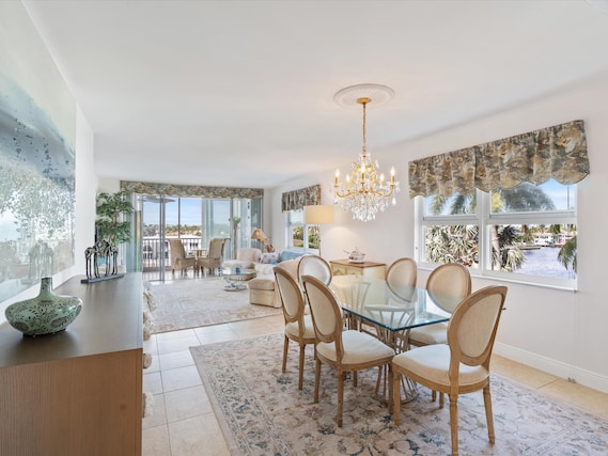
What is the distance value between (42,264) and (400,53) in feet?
7.85

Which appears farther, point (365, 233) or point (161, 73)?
point (365, 233)

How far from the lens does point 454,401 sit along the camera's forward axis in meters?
1.78

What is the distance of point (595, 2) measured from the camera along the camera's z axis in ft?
4.62

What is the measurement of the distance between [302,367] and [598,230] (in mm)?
2638

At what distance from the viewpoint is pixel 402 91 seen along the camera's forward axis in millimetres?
2627

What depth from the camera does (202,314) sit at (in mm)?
4702

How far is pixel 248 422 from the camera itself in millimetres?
2155

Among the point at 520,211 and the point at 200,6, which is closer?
the point at 200,6

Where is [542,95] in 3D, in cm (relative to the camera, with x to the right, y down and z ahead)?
(203, -113, 272)

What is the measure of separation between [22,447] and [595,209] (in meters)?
3.73

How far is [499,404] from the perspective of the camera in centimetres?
235

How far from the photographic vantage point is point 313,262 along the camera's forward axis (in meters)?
3.95

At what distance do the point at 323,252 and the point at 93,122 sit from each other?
420cm

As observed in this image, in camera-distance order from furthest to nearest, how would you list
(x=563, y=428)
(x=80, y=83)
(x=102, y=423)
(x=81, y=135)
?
(x=81, y=135) > (x=80, y=83) > (x=563, y=428) > (x=102, y=423)

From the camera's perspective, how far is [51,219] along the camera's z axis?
1.83 metres

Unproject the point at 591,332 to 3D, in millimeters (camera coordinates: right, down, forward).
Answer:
(2356, 858, 2607)

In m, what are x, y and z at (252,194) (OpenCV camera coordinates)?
(-1.42, -0.92, 8.92)

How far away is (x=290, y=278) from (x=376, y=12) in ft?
5.96

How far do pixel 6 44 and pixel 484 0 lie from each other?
218 cm

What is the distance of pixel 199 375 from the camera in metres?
2.85

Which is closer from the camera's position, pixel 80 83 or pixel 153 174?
pixel 80 83

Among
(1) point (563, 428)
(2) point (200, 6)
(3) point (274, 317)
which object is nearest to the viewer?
(2) point (200, 6)
